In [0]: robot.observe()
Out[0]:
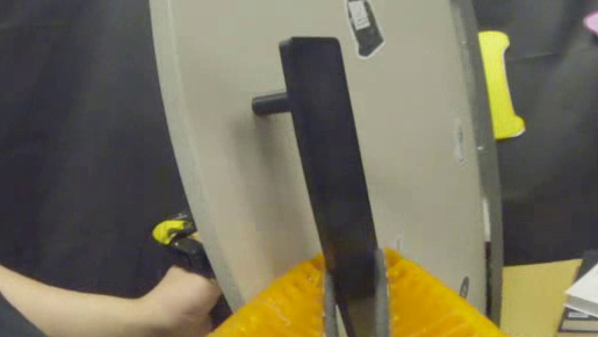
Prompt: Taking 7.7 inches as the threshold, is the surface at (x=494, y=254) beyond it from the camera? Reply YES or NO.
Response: YES.

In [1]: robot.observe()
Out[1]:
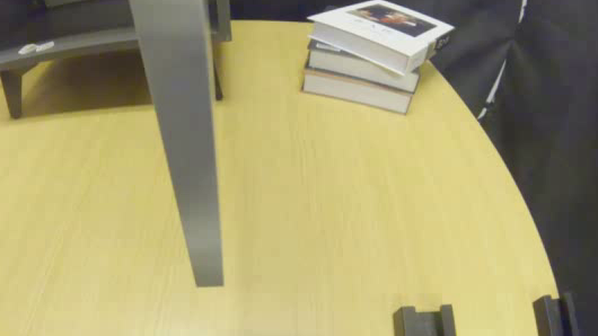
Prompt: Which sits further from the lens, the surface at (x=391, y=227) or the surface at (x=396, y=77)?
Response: Farther: the surface at (x=396, y=77)

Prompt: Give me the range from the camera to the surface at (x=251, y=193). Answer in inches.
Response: The surface at (x=251, y=193) sits about 14 inches away.

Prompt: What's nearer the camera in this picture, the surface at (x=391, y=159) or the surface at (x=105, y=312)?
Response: That would be the surface at (x=105, y=312).

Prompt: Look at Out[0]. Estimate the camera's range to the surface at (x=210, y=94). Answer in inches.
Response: About 5 inches.

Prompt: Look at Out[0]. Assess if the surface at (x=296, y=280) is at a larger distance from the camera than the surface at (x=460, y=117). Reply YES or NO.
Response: NO.

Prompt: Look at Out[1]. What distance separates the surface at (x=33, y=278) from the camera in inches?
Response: Roughly 10 inches.

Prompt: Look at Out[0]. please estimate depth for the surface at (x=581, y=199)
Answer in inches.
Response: Close to 30 inches.

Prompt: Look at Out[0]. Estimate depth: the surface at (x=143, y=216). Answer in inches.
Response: The depth is 37 inches.

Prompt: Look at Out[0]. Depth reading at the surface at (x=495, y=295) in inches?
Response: It's 18 inches away.

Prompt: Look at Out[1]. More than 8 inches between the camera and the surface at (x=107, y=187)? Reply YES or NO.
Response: YES.

